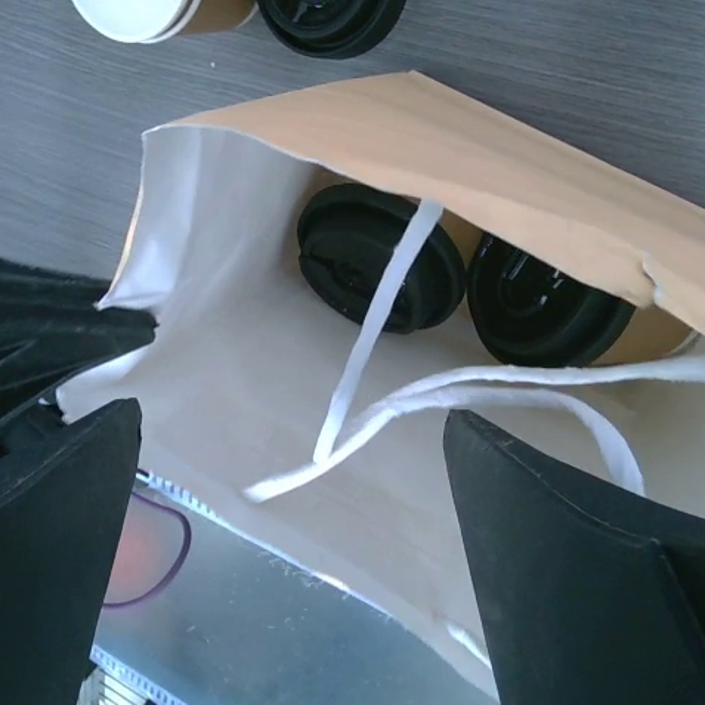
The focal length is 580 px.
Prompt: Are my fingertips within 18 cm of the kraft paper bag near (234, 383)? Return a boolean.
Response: true

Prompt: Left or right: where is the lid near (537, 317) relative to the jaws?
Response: right

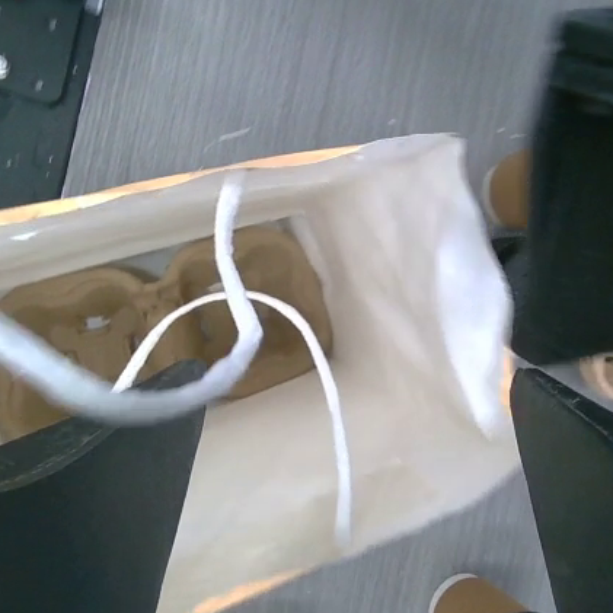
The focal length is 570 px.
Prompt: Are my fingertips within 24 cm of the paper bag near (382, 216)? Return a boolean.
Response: true

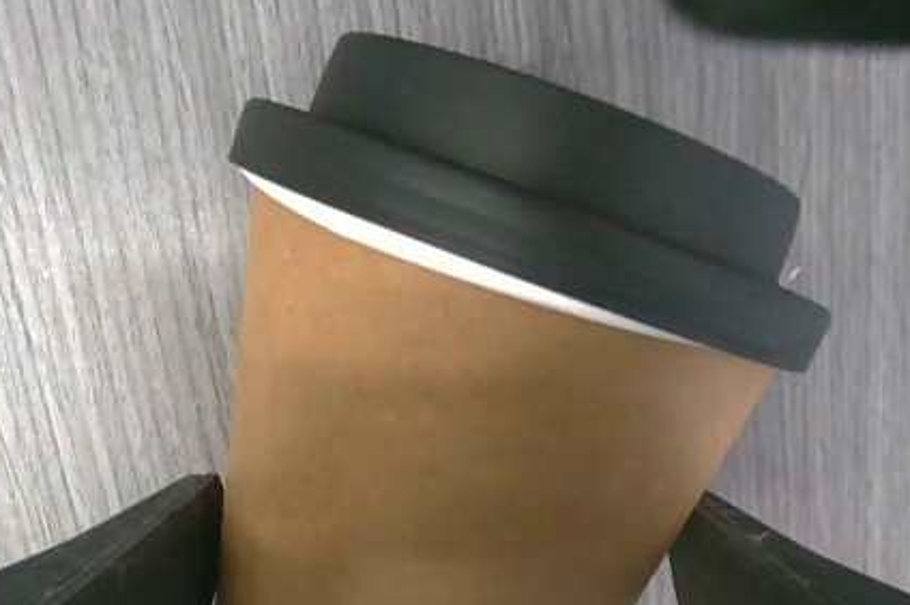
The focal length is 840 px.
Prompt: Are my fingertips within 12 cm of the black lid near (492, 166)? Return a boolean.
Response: true

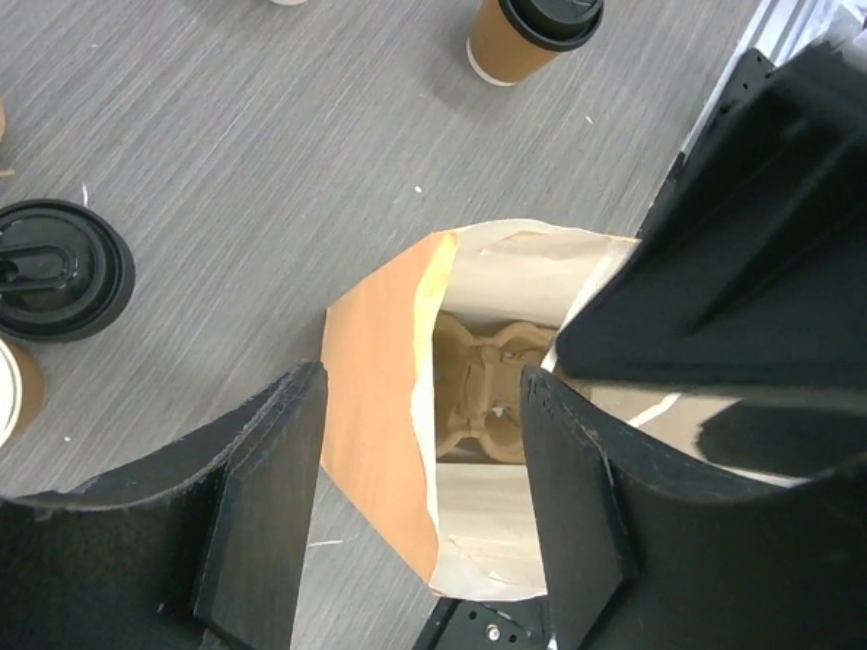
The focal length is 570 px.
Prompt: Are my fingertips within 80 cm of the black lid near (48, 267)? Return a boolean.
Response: true

